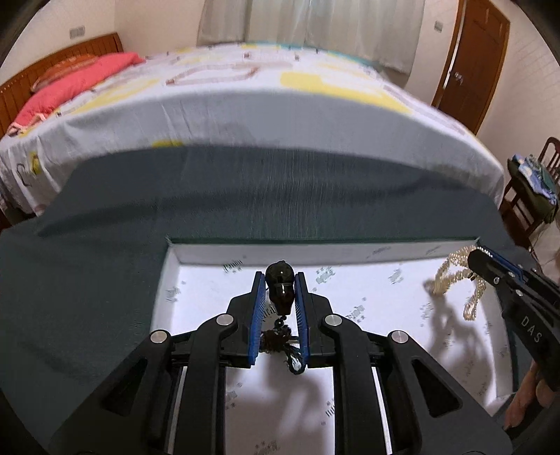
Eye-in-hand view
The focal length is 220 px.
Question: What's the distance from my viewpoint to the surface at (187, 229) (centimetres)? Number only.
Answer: 20

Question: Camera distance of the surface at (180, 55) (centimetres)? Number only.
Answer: 84

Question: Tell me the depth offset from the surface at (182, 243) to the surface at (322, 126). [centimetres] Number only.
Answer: 17

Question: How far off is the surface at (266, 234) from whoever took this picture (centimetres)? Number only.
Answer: 21

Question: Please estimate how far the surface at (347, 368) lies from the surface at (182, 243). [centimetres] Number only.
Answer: 14

